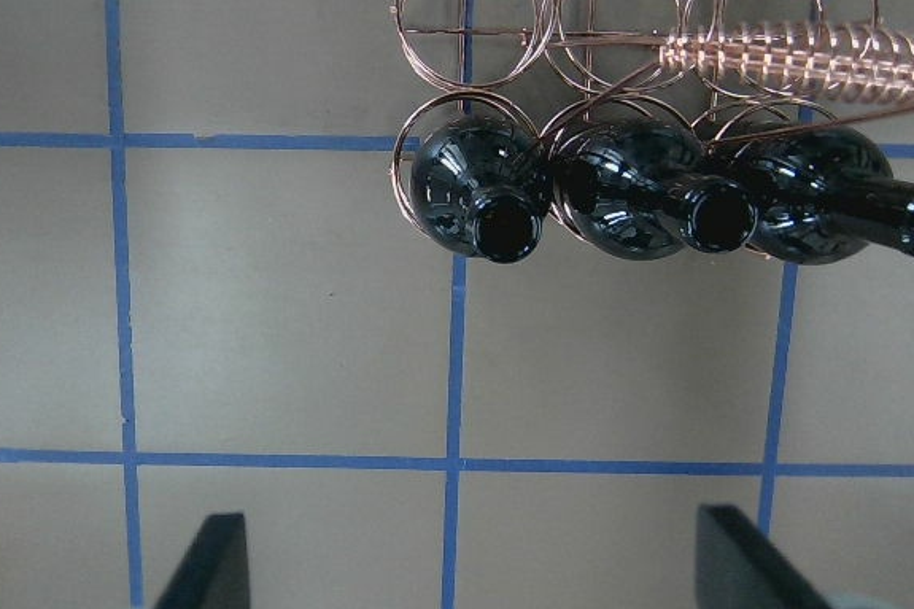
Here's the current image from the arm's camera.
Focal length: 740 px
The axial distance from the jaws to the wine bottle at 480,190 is 151 millimeters.
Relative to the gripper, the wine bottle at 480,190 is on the right.
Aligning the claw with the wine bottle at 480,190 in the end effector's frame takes 16 millimeters to the right and 67 millimeters up.
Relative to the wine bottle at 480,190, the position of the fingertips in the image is lower.
